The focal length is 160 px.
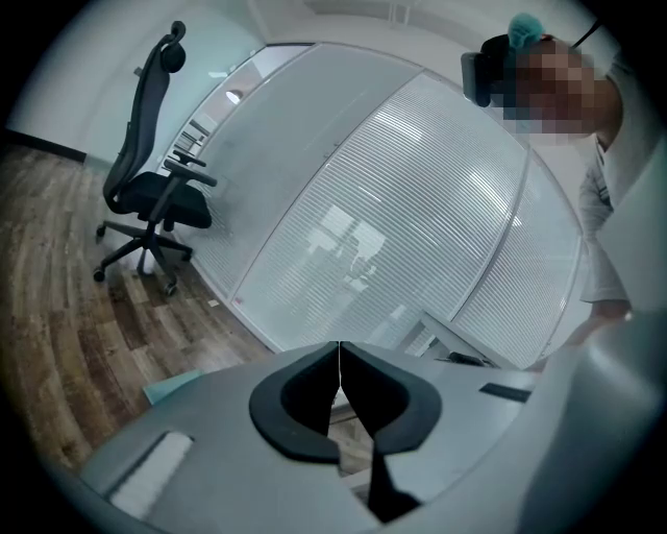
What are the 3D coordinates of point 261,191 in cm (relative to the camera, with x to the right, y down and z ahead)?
(-45.5, -46.4, 85.5)

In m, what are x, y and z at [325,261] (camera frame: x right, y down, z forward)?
(-0.052, -0.031, 0.814)

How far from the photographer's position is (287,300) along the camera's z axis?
2.796 ft

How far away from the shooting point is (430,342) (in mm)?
644

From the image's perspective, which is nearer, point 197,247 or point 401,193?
point 401,193

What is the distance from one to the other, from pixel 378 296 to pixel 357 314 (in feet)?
0.47

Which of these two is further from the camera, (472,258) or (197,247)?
(197,247)

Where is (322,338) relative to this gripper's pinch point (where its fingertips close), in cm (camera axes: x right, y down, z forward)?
(-8.1, 34.5, 72.3)

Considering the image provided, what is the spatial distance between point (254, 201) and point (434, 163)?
3.561 ft

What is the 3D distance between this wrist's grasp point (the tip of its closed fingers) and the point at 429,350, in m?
0.70

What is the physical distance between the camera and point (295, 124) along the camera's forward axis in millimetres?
808

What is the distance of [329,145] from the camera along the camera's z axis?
788mm

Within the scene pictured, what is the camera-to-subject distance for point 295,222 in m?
0.83

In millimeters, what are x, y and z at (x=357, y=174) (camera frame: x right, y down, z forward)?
(121, -502, 776)

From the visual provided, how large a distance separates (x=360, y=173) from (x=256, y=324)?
3.525ft

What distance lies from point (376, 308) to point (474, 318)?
0.60m

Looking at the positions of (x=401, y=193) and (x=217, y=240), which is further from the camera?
(x=217, y=240)

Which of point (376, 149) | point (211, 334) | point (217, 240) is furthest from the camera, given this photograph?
point (217, 240)

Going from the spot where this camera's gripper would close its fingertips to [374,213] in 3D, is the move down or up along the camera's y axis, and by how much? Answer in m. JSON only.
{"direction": "up", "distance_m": 0.332}

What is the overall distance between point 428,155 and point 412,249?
22.69 inches

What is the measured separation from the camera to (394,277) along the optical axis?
0.77m

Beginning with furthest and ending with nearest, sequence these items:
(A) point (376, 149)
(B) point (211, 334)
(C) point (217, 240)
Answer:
1. (C) point (217, 240)
2. (A) point (376, 149)
3. (B) point (211, 334)

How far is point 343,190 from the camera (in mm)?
790

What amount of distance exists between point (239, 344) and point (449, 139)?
175.1 cm

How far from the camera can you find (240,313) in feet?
2.94

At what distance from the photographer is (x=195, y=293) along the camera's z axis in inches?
30.42

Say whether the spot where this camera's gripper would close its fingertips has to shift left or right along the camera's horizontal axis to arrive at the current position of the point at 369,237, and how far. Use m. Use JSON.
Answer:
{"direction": "right", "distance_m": 0.164}
